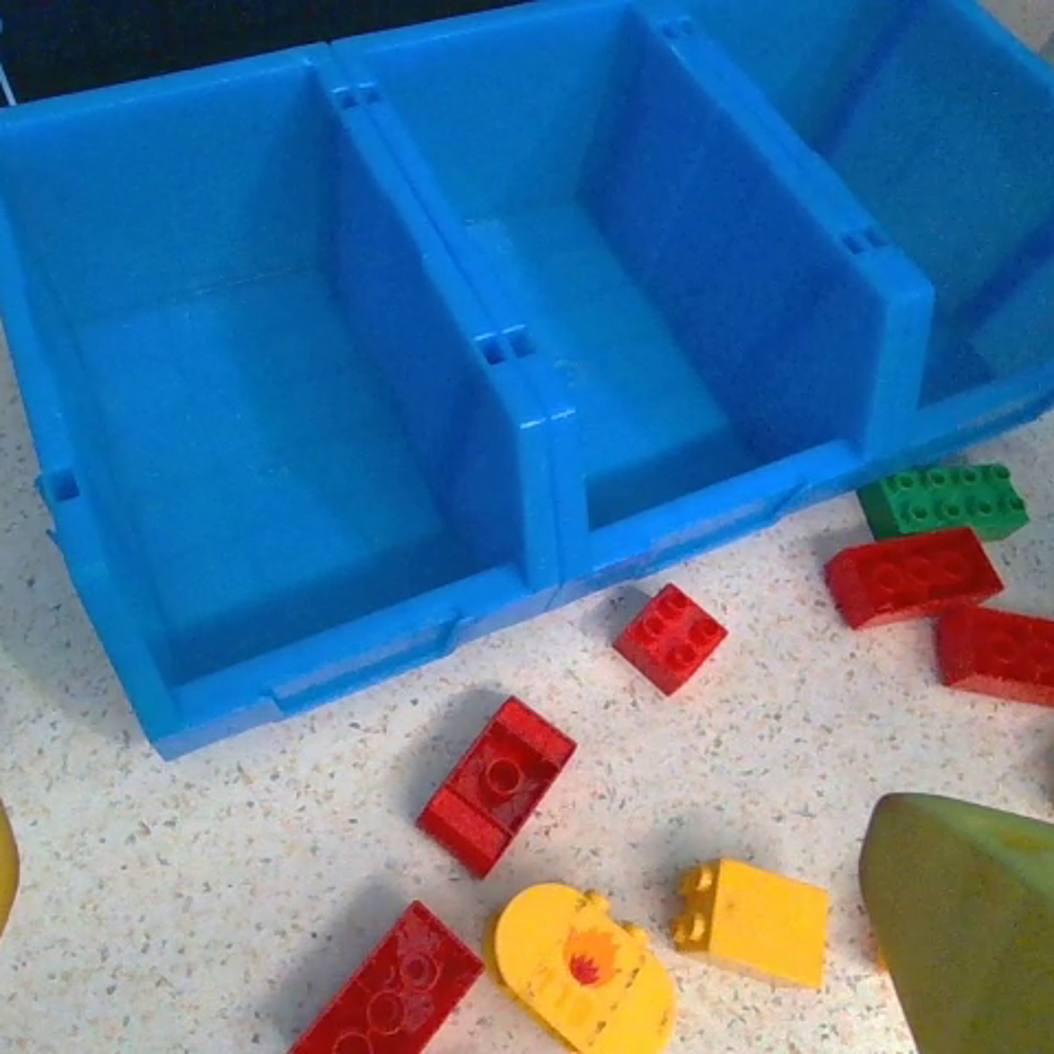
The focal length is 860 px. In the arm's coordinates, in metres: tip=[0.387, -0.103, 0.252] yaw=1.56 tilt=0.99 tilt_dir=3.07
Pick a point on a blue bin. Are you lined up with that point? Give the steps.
Blue bin: pixel (293, 455)
Spot straight below the gripper: (374, 947)
Gap right in the picture ≈ -0.045 m
Gap up in the picture ≈ 0.203 m
Picture right, in the arm's axes = (cos(yaw), sin(yaw)) = (cos(1.56), sin(1.56)) = (0.011, 1.000)
Picture up, in the arm's axes = (-sin(yaw), cos(yaw)) = (-1.000, 0.011)
Move = gap right · picture right + gap up · picture up = -0.045 · (0.011, 1.000) + 0.203 · (-1.000, 0.011) = (-0.203, -0.043) m
Goal = tip + move = (0.387, -0.103) + (-0.203, -0.043) = (0.184, -0.146) m
Distance to move = √((-0.203)² + (-0.043)²) = 0.208 m
Lined up (within 0.02 m)? 0.208 ≥ 0.02, so no
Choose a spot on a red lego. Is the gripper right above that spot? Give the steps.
Red lego: pixel (477, 811)
Spot straight below the gripper: (374, 947)
Gap right in the picture ≈ 0.035 m
Gap up in the picture ≈ 0.045 m
Picture right, in the arm's axes = (cos(yaw), sin(yaw)) = (cos(1.56), sin(1.56)) = (0.011, 1.000)
Picture up, in the arm's axes = (-sin(yaw), cos(yaw)) = (-1.000, 0.011)
Move = gap right · picture right + gap up · picture up = 0.035 · (0.011, 1.000) + 0.045 · (-1.000, 0.011) = (-0.045, 0.035) m
Goal = tip + move = (0.387, -0.103) + (-0.045, 0.035) = (0.342, -0.068) m
Distance to move = √((-0.045)² + 0.035²) = 0.057 m
Lined up (within 0.02 m)? 0.057 ≥ 0.02, so no
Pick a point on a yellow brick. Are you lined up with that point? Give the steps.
Yellow brick: pixel (752, 921)
Spot straight below the gripper: (374, 947)
Gap right in the picture ≈ 0.126 m
Gap up in the picture ≈ 0.010 m
Picture right, in the arm's axes = (cos(yaw), sin(yaw)) = (cos(1.56), sin(1.56)) = (0.011, 1.000)
Picture up, in the arm's axes = (-sin(yaw), cos(yaw)) = (-1.000, 0.011)
Move = gap right · picture right + gap up · picture up = 0.126 · (0.011, 1.000) + 0.010 · (-1.000, 0.011) = (-0.009, 0.126) m
Goal = tip + move = (0.387, -0.103) + (-0.009, 0.126) = (0.378, 0.023) m
Distance to move = √((-0.009)² + 0.126²) = 0.126 m
Lined up (within 0.02 m)? 0.126 ≥ 0.02, so no
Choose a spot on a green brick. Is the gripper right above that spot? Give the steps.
Green brick: pixel (960, 495)
Spot straight below the gripper: (374, 947)
Gap right in the picture ≈ 0.259 m
Gap up in the picture ≈ 0.190 m
Picture right, in the arm's axes = (cos(yaw), sin(yaw)) = (cos(1.56), sin(1.56)) = (0.011, 1.000)
Picture up, in the arm's axes = (-sin(yaw), cos(yaw)) = (-1.000, 0.011)
Move = gap right · picture right + gap up · picture up = 0.259 · (0.011, 1.000) + 0.190 · (-1.000, 0.011) = (-0.187, 0.261) m
Goal = tip + move = (0.387, -0.103) + (-0.187, 0.261) = (0.200, 0.158) m
Distance to move = √((-0.187)² + 0.261²) = 0.321 m
Lined up (within 0.02 m)? 0.321 ≥ 0.02, so no
